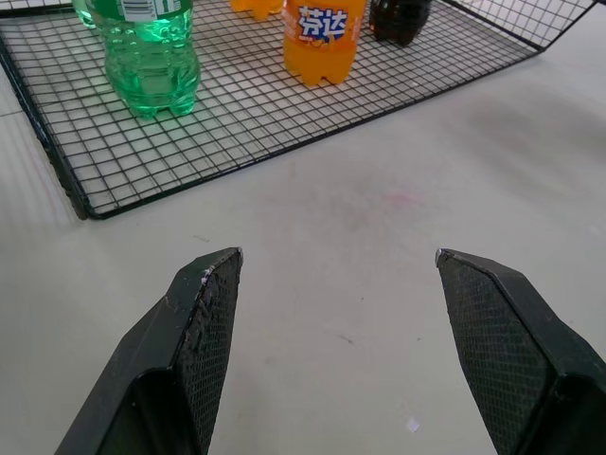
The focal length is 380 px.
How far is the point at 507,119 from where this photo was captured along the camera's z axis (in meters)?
0.324

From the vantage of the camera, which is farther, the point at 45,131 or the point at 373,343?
the point at 45,131

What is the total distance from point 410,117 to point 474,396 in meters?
0.265

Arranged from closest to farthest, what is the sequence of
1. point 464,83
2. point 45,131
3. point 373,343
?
point 373,343 → point 45,131 → point 464,83

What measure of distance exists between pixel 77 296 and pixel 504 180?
0.915 ft

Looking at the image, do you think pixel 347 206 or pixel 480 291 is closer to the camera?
pixel 480 291

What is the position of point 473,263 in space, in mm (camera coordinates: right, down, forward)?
(39, 8, 84)

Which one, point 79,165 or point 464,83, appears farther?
point 464,83

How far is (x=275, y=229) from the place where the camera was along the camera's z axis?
21.3 centimetres

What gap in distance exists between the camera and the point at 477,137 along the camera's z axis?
0.986 ft

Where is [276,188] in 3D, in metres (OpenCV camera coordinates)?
(-0.016, -0.025, 0.234)

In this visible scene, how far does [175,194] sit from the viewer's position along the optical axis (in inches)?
8.62

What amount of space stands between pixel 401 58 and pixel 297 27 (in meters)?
0.137

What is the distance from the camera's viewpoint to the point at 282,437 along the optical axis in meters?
0.137

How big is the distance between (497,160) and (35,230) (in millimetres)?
307

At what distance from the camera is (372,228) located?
0.738 feet

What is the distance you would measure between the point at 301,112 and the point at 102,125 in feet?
0.461

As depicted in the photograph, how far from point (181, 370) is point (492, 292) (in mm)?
60

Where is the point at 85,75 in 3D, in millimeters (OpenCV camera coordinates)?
(-164, -116, 279)

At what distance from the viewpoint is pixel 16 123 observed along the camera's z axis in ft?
0.781

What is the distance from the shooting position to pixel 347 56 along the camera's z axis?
296mm

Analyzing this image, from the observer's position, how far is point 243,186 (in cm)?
23.1

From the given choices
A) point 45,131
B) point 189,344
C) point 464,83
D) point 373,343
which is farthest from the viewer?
point 464,83
